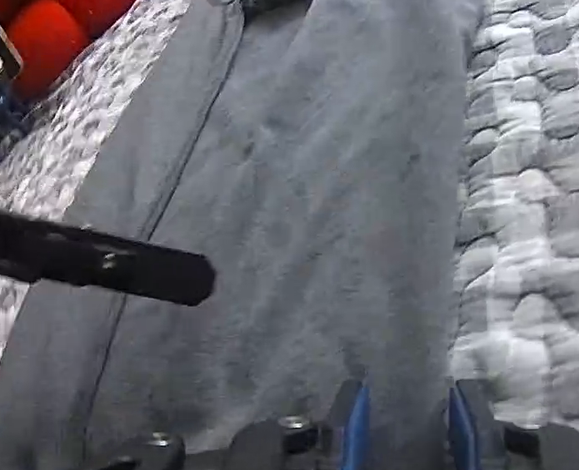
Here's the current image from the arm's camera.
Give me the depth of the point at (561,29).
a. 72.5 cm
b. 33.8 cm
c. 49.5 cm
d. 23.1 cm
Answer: d.
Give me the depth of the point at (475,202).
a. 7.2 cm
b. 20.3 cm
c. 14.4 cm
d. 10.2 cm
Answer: b.
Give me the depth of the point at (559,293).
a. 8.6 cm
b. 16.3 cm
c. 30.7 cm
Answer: b.
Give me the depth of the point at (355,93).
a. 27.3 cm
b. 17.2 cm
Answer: a.
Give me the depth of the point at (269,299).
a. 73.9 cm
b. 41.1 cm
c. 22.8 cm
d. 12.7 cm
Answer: c.
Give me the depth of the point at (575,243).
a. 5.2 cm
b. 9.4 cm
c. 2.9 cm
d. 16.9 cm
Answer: d.
